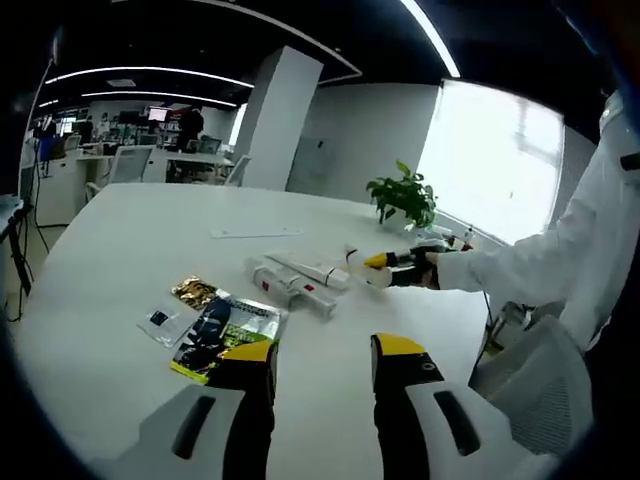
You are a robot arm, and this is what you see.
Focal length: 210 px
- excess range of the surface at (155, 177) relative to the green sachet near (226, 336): 139.1 cm.
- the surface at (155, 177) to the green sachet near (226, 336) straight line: 228.2 cm.
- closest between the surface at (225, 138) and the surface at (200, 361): The surface at (200, 361).
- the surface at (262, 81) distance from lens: 249.4 cm.
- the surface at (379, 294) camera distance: 44.5 cm.
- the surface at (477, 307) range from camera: 50.0 cm.
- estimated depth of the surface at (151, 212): 46.7 cm.
